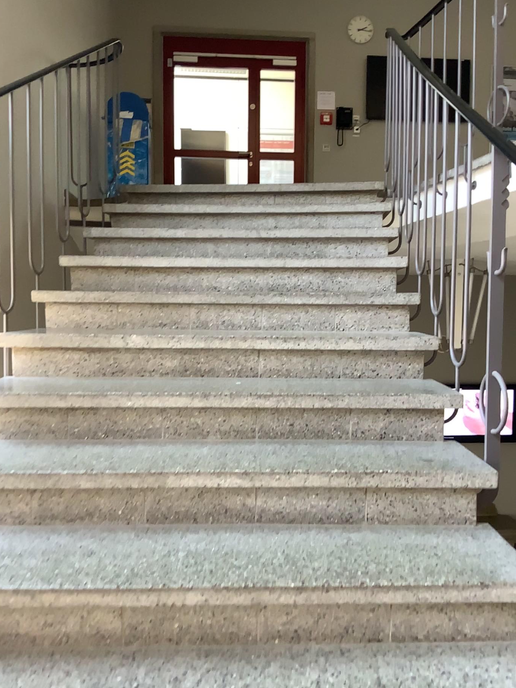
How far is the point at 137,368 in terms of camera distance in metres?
2.19

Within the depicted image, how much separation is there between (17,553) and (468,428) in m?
1.28

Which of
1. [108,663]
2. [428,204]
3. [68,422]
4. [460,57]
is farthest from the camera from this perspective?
[460,57]

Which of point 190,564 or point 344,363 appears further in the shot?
point 344,363

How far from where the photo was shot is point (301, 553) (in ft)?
4.90

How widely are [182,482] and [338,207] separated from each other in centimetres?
210

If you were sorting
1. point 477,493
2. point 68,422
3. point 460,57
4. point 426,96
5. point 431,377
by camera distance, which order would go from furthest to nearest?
1. point 460,57
2. point 426,96
3. point 431,377
4. point 68,422
5. point 477,493

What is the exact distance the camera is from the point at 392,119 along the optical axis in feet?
9.75

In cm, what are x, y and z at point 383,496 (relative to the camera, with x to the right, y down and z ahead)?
(34, 42, 166)

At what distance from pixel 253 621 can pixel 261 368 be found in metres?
0.97

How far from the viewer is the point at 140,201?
140 inches

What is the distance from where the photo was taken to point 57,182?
383cm

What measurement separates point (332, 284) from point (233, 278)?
46 centimetres

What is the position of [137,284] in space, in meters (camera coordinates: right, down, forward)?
(-0.57, -0.28, 2.84)

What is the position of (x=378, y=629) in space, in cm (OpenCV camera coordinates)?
(28, 66, 139)

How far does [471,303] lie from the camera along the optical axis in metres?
1.90

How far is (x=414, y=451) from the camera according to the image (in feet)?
5.63

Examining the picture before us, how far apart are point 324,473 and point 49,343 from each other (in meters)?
1.19

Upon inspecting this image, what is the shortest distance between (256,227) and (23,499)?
1.93 metres

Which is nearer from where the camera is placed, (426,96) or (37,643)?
(37,643)

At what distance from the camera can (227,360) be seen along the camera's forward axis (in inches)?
87.2

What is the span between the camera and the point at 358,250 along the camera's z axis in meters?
2.93

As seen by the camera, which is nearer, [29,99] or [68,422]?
[68,422]
